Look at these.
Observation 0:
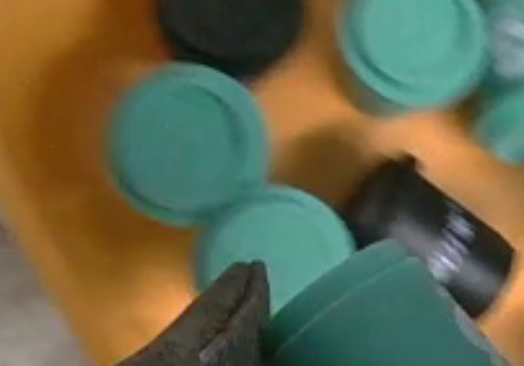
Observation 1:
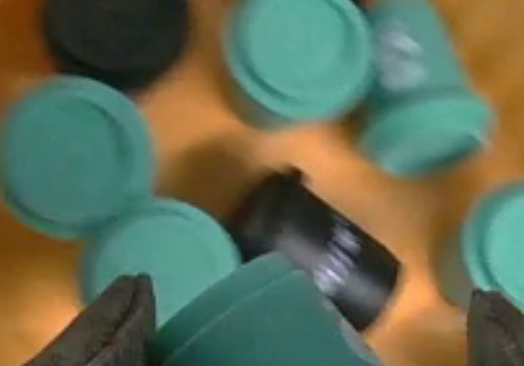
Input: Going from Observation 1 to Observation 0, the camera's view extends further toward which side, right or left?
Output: left
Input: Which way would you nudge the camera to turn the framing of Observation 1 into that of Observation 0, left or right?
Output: left
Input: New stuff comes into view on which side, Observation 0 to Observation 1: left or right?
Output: right
